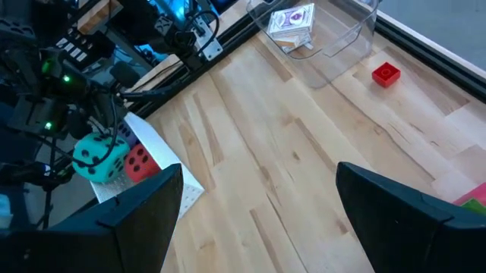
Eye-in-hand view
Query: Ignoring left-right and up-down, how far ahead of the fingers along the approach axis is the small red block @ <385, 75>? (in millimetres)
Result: 345
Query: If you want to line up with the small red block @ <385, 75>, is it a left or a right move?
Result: right
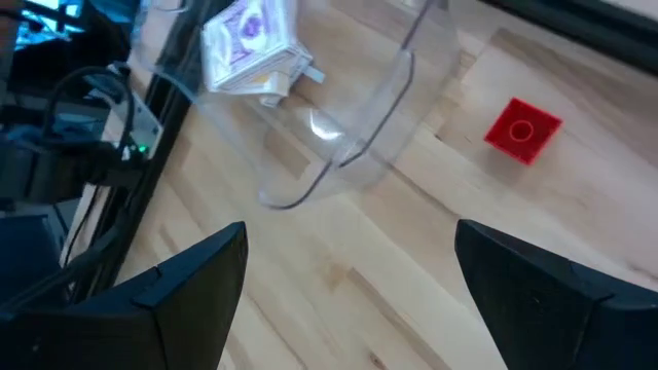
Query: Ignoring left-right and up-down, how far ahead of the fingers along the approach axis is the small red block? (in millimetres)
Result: 110
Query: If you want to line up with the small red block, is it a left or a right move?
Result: right
